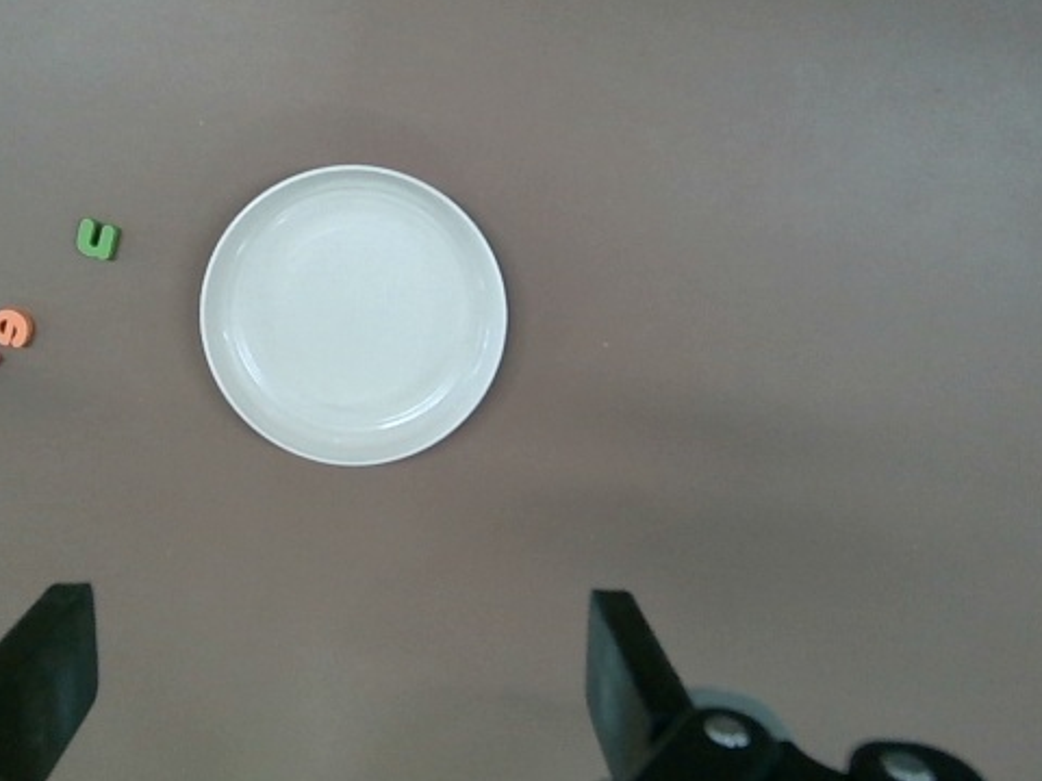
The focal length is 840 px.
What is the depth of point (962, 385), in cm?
57.3
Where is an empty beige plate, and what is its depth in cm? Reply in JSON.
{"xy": [354, 317], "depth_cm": 56.6}
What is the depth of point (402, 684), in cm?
61.5
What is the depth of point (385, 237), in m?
0.56
